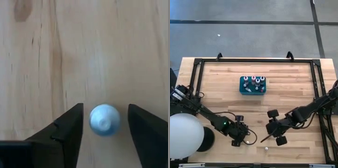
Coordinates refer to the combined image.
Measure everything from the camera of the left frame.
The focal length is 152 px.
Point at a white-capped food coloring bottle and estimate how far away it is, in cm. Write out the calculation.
Location: (104, 118)
Opposite edges: (104, 103), (104, 136)
Span in the image = 136 - 103 = 33 px
True span ~ 1.7 cm
Depth = focal length * true span / span in the image = 152 * 1.7 / 33 = 7.8 cm
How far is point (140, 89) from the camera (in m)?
0.117
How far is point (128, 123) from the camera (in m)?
0.114
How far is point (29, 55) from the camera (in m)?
0.128
